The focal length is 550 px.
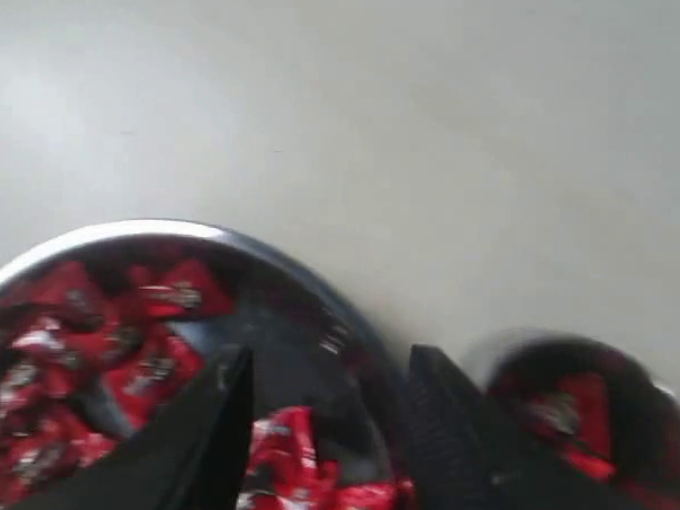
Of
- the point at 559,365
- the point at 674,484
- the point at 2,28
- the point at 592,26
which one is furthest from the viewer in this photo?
the point at 2,28

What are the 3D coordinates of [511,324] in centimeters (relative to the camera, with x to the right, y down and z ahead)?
(7.6, 3.1, 25.0)

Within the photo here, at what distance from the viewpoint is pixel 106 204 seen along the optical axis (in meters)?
0.277

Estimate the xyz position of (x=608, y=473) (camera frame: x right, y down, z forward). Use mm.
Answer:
(90, 73, 192)

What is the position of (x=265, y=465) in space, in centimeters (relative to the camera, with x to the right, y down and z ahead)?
(-3.1, 8.8, 23.7)

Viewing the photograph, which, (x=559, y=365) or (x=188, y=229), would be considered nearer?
(x=559, y=365)

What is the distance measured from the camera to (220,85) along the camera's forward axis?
0.926ft

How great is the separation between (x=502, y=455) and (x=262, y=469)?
0.591 ft

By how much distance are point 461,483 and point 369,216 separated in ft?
0.620

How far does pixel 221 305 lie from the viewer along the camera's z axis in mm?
252

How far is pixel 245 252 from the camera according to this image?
22.6 cm

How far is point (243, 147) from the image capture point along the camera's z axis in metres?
0.276

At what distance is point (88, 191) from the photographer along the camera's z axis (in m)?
0.279

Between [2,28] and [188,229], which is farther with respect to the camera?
[2,28]

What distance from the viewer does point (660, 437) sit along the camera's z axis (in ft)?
0.580

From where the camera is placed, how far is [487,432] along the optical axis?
84mm

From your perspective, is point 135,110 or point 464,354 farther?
point 135,110

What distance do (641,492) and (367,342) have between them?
0.329 feet

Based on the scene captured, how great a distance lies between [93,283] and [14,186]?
8.6cm

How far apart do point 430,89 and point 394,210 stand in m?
0.063

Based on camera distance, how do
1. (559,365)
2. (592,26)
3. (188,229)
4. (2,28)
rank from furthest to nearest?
1. (2,28)
2. (592,26)
3. (188,229)
4. (559,365)

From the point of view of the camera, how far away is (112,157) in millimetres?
281

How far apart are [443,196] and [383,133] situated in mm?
43
